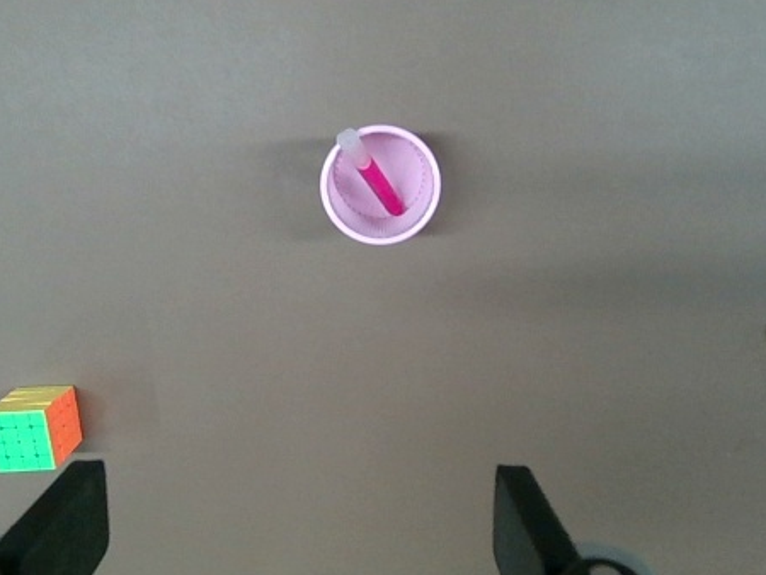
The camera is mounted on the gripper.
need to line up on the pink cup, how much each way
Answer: 0.014 meters right and 0.063 meters up, then it's aligned.
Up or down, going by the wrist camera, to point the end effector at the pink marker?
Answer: Up in the wrist-cam view.
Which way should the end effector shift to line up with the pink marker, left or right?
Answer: I'm going with right.
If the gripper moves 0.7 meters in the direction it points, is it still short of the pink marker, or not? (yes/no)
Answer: No
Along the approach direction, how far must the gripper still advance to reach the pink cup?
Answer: Approx. 0.396 meters.
